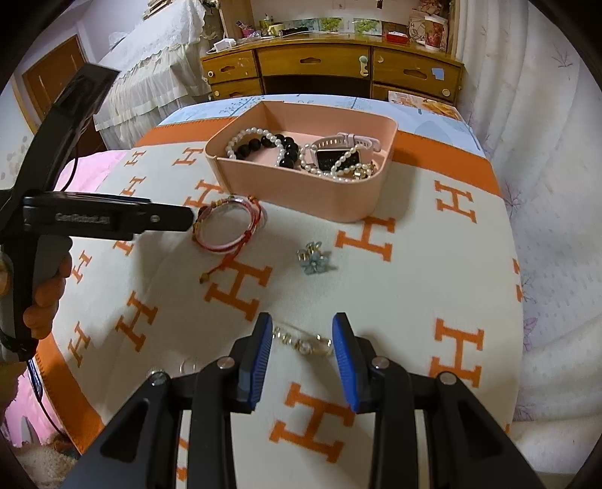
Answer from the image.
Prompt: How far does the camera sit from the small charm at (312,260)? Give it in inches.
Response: Roughly 6.8in from the viewpoint.

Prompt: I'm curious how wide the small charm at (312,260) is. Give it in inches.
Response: I'd put it at 0.7in.

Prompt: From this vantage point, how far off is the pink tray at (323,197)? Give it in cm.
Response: I'd say 17.2cm.

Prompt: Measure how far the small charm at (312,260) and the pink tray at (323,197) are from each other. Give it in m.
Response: It's about 0.049m.

